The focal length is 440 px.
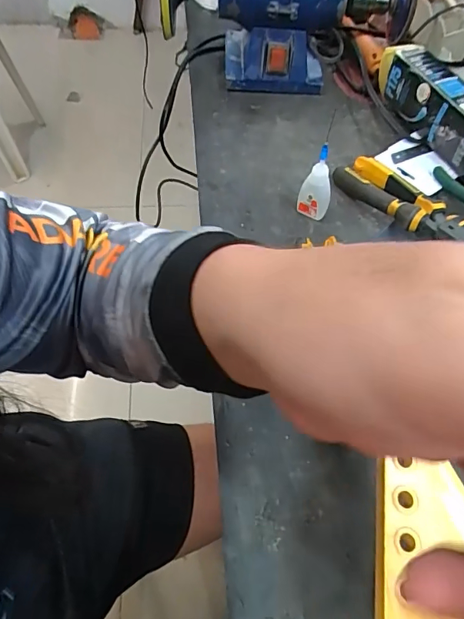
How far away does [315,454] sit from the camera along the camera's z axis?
0.36m

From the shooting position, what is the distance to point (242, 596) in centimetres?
30.7

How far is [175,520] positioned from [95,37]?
228.7 centimetres

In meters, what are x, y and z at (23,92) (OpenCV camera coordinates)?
(-0.769, -0.804, 1.674)

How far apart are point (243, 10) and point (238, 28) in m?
0.04

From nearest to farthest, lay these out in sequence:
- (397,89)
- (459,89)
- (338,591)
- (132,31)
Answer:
(338,591) → (459,89) → (397,89) → (132,31)

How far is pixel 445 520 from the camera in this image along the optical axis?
26.1cm

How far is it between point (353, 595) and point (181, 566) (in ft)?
2.56

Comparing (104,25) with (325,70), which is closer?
(325,70)

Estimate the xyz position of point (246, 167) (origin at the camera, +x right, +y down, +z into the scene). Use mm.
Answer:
(18, -174, 539)

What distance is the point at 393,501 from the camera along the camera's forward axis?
26.1cm

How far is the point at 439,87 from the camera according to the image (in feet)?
1.63

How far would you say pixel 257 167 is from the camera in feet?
1.77

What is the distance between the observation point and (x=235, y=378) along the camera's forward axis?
0.619ft

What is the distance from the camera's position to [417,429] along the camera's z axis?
0.08 meters

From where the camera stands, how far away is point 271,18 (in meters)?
0.55

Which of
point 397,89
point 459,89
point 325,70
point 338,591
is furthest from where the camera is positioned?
point 325,70

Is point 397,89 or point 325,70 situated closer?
point 397,89

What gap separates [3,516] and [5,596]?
150 mm

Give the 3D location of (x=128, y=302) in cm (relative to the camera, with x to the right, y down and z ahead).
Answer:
(-5.6, -0.4, 24.0)

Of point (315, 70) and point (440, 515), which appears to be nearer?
point (440, 515)

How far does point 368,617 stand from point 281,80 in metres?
0.61

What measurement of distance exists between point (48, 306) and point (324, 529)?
25.2 centimetres
